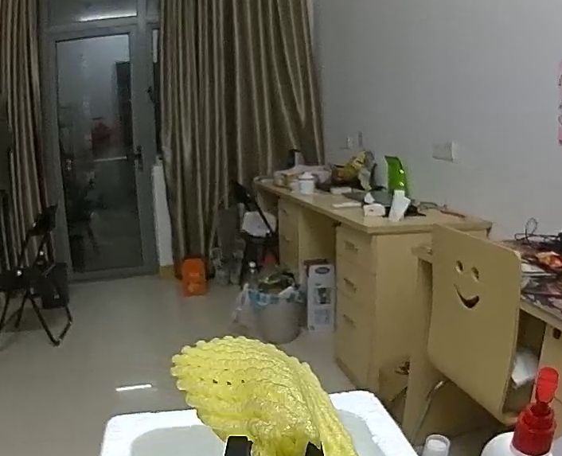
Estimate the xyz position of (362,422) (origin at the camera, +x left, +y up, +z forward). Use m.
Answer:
(-0.051, -0.118, 0.280)

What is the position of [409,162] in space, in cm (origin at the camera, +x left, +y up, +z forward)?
(-68.4, 36.5, 256.9)

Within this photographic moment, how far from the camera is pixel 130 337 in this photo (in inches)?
103.92

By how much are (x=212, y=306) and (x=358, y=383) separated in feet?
4.383

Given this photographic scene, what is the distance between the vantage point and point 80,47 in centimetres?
342.4

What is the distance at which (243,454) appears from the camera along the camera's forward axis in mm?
103

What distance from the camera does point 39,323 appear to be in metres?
2.856

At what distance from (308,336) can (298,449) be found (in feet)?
8.281

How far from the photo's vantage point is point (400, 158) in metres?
2.665

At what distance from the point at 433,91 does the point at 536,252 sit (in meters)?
1.207

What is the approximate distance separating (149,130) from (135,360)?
1.972 metres

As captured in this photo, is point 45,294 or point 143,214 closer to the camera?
point 45,294

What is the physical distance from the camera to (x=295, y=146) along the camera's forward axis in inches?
148.84

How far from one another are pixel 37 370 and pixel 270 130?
2402 millimetres

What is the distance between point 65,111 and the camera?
3476 mm

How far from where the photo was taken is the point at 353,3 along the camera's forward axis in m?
3.020

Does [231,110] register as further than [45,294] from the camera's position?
Yes

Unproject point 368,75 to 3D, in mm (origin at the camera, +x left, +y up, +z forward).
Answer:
(-537, 971, 2946)

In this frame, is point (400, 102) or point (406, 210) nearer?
point (406, 210)

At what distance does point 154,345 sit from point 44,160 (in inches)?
73.06

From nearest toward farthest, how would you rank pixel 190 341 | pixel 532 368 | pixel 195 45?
pixel 532 368
pixel 190 341
pixel 195 45

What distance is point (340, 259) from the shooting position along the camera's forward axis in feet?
6.965

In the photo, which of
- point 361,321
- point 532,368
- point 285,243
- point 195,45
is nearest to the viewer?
point 532,368
